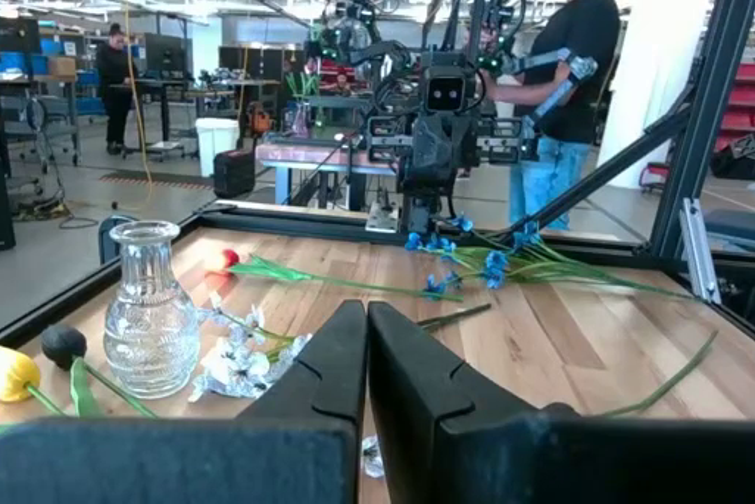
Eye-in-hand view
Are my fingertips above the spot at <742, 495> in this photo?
yes
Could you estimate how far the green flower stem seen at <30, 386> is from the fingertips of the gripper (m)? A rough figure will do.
~0.36 m
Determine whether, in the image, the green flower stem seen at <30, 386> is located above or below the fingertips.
below
